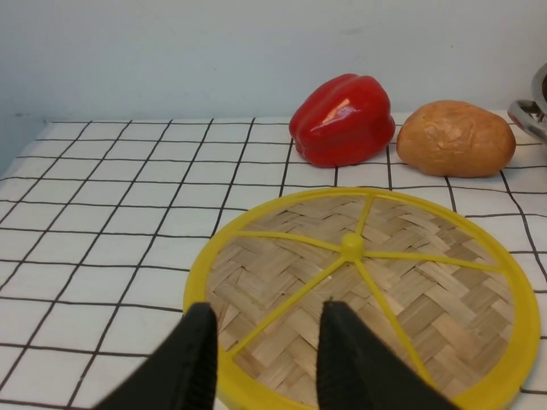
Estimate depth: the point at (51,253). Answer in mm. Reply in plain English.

Depth: 396 mm.

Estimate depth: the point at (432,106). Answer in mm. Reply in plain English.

Depth: 456 mm.

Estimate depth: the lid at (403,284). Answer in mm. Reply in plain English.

Depth: 336 mm.

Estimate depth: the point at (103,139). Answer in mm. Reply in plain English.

Depth: 547 mm.

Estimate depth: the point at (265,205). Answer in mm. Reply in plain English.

Depth: 415 mm.

